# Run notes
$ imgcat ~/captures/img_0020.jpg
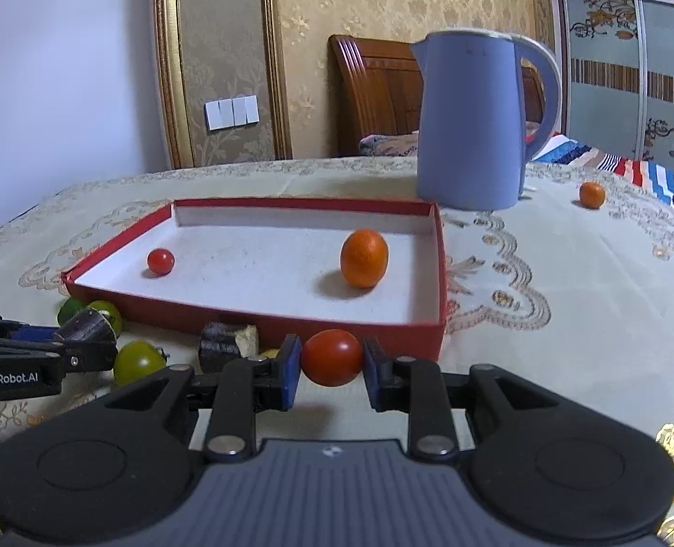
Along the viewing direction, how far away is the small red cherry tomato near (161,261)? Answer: 31.3 centimeters.
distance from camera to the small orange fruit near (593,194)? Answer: 41.1 centimeters.
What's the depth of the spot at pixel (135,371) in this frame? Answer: 18.2 centimeters.
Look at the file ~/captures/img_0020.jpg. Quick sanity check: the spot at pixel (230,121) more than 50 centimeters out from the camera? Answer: Yes.
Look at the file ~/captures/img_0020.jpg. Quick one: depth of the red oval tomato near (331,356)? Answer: 12.9 centimeters.
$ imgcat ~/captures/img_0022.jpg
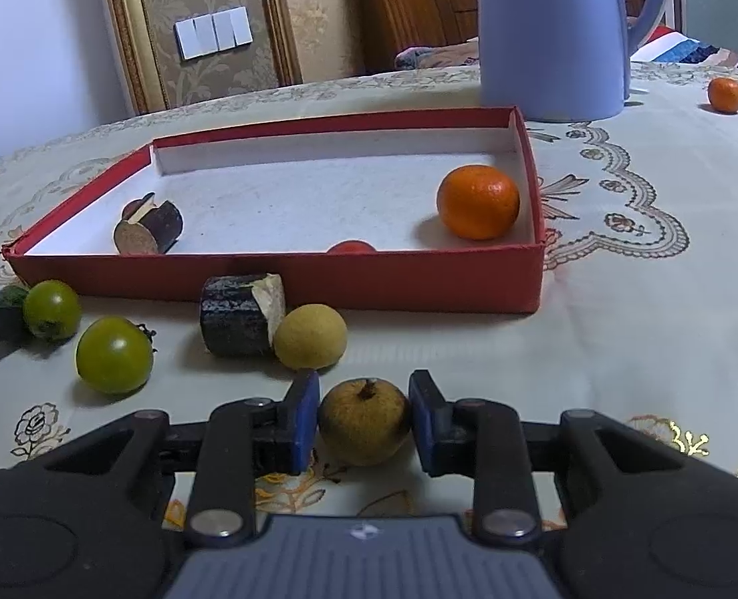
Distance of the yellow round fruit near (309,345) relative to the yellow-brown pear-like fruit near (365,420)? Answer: 6.7 centimeters.
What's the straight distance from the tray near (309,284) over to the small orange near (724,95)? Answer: 47.6 centimeters.
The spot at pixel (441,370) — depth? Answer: 18.8 centimeters.
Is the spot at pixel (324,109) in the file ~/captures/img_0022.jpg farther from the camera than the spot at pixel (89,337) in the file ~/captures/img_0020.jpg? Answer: Yes.
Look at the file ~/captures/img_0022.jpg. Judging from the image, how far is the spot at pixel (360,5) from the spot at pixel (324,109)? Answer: 88.8 centimeters.
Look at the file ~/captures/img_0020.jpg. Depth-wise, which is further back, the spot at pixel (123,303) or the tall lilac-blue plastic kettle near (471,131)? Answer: The tall lilac-blue plastic kettle near (471,131).
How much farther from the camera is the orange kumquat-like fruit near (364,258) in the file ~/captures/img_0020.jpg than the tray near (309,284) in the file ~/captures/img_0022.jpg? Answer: 4.7 centimeters.
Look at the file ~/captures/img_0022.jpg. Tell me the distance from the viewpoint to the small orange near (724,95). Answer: 38.7 centimeters.
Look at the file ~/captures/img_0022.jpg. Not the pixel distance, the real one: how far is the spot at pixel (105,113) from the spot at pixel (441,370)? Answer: 109.8 centimeters.
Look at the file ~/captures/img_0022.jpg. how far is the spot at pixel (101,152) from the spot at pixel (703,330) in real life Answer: 66.4 centimeters.
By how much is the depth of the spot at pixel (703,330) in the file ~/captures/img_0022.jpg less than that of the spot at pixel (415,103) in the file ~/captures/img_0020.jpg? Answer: 118.4 centimeters.
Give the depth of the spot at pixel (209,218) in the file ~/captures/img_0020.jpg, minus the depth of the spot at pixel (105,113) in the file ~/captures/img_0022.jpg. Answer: -55.5 centimeters.
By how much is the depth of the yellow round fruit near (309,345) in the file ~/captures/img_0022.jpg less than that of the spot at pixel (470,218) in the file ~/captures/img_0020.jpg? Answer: 21.3 centimeters.
